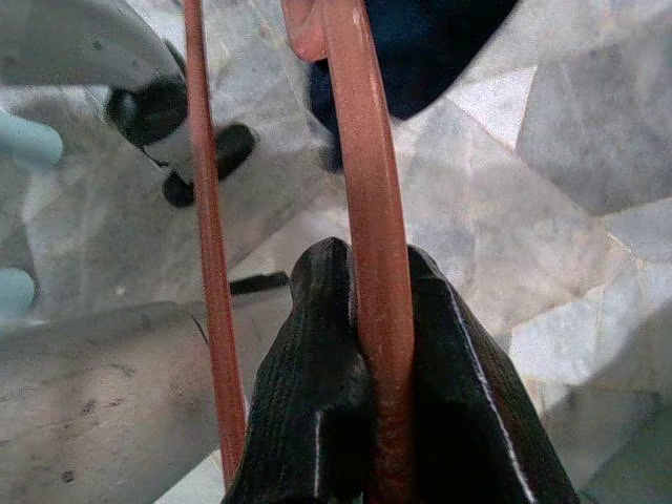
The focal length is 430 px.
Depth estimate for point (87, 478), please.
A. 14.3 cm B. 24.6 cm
A. 14.3 cm
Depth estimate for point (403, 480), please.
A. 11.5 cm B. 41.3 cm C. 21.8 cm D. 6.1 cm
D. 6.1 cm
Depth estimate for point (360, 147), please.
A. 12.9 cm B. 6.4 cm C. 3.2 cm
B. 6.4 cm
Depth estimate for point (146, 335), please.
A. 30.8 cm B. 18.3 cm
B. 18.3 cm
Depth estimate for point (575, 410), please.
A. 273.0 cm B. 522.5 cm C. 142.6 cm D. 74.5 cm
D. 74.5 cm
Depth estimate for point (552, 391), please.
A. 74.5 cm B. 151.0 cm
A. 74.5 cm
